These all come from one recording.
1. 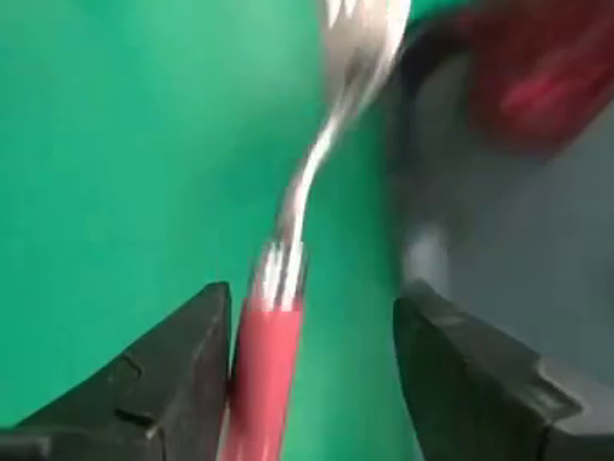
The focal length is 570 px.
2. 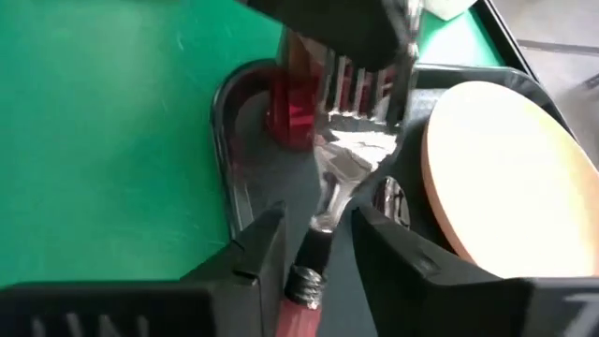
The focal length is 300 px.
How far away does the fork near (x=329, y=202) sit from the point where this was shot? about 9.7 cm
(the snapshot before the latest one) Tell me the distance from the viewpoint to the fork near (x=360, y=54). about 11.0 cm
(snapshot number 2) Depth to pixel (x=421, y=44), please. about 40.7 cm
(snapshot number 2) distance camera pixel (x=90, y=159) about 22.1 cm
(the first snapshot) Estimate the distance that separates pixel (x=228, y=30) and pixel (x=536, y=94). about 18.3 cm
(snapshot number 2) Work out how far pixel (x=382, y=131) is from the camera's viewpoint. about 9.2 cm
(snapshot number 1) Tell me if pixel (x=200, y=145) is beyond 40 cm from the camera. no
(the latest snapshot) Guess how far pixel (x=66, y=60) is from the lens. about 24.5 cm
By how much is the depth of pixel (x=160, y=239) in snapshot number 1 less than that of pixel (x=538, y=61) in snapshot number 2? 208.6 cm
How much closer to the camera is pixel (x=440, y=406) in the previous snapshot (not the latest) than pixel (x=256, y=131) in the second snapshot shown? 18.4 cm
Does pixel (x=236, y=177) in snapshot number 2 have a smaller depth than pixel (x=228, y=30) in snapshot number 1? yes
